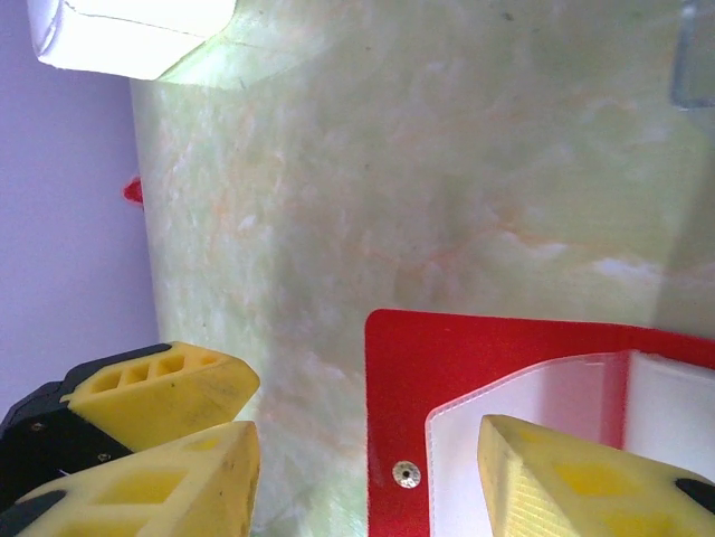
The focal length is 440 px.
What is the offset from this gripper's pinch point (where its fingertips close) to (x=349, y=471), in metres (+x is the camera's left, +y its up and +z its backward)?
(0.008, -0.072, -0.139)

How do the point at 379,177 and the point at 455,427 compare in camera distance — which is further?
the point at 379,177

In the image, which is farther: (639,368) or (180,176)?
(180,176)

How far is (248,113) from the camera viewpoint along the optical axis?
10.74 inches

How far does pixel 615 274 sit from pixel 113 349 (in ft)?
2.109

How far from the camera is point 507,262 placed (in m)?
0.141

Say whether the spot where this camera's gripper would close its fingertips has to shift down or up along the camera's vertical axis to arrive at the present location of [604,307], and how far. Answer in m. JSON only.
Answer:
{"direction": "up", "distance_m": 0.026}

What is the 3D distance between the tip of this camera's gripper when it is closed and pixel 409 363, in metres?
0.049

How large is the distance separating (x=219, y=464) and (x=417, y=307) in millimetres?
115

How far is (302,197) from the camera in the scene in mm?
235

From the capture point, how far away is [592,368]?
0.379 feet

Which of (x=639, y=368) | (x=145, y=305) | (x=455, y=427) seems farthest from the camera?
(x=145, y=305)

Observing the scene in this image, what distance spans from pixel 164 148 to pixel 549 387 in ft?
1.372

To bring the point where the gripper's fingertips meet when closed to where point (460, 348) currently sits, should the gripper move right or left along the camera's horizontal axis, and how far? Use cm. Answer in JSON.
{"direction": "right", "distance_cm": 2.9}

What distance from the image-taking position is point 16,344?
0.532 meters

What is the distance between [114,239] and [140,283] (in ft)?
0.225

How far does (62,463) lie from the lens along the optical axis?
15.6cm

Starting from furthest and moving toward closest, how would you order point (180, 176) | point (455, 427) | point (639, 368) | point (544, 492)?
point (180, 176)
point (455, 427)
point (639, 368)
point (544, 492)

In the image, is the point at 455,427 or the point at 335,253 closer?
the point at 455,427

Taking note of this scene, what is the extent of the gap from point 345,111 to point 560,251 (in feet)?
0.381

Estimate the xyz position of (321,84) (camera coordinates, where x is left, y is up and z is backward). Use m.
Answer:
(0.019, 0.089, -0.209)

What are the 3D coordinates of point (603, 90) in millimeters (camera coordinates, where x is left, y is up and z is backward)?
(-63, 47, -112)

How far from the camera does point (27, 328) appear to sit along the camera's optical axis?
1.762ft

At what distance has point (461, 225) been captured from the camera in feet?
0.504

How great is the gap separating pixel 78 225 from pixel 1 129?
0.433ft

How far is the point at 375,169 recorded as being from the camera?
186 millimetres

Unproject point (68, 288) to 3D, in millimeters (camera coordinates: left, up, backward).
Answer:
(379, -24, -559)
